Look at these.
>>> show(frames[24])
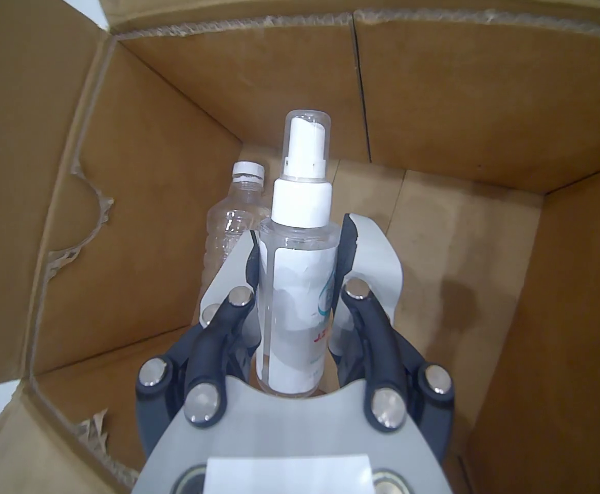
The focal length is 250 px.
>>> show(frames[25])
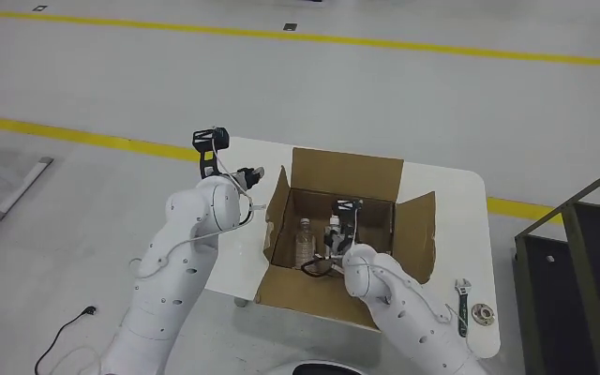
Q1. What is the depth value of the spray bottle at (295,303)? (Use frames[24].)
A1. about 4.3 inches

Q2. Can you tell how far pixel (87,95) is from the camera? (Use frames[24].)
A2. about 5.3 inches

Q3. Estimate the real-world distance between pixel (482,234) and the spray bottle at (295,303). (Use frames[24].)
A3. about 7.5 inches

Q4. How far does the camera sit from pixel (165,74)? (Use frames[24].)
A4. about 6.4 inches

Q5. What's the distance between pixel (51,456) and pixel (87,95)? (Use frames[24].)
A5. about 8.1 inches

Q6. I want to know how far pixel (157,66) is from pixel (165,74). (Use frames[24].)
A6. about 0.3 inches

